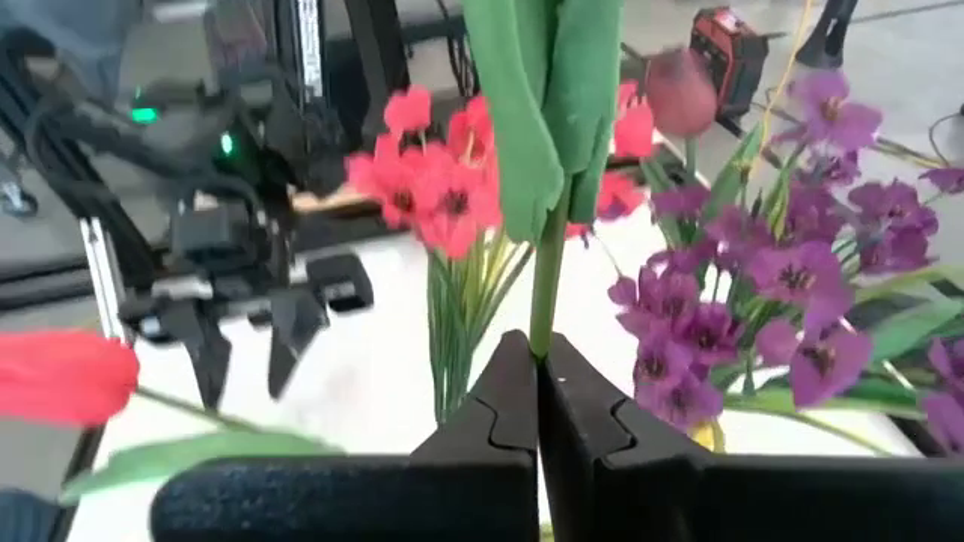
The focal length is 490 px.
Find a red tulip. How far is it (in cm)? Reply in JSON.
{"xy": [68, 369], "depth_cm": 16.7}
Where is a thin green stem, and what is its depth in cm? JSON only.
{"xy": [550, 247], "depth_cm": 9.1}
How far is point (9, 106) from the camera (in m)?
0.440
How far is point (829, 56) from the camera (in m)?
2.933
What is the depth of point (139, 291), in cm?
60.3
